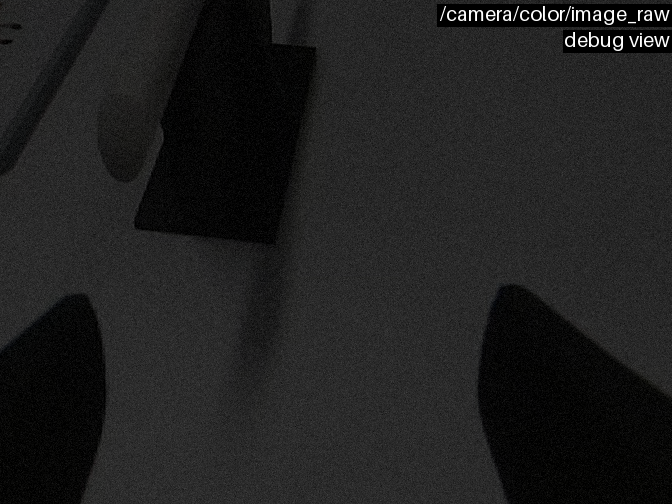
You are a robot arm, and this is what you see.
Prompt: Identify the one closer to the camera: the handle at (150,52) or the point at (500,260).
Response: The handle at (150,52).

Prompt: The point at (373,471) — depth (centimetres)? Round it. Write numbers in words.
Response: Thirty-three centimetres.

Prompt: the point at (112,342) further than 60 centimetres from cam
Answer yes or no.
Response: No.

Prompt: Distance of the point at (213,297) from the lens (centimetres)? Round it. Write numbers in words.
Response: Thirty-eight centimetres.

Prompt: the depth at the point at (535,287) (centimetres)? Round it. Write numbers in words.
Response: Thirty-nine centimetres.

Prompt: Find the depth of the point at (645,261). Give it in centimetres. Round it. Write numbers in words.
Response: Thirty-nine centimetres.

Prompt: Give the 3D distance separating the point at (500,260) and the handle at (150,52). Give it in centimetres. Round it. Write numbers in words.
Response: Twenty-one centimetres.

